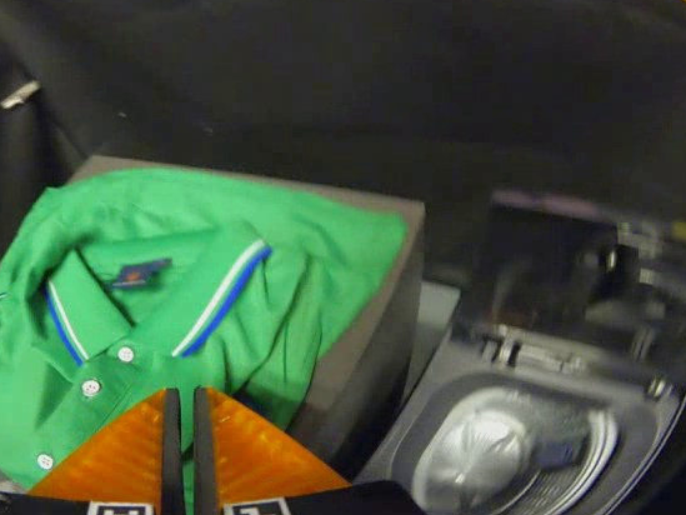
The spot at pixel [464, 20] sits 50 cm from the camera.
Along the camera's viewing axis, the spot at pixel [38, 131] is 77 cm out.
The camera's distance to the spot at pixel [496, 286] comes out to 47 cm.
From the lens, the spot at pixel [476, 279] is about 49 cm away.
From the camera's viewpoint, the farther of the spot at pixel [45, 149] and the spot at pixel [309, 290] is the spot at pixel [45, 149].
